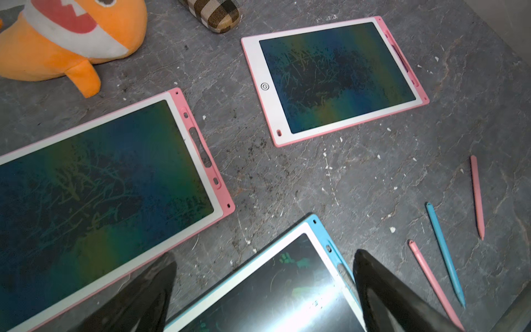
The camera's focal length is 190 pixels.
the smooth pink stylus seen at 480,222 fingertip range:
352 millimetres
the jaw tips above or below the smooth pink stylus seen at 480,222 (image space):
below
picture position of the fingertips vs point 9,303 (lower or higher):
higher
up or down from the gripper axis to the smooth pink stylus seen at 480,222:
down
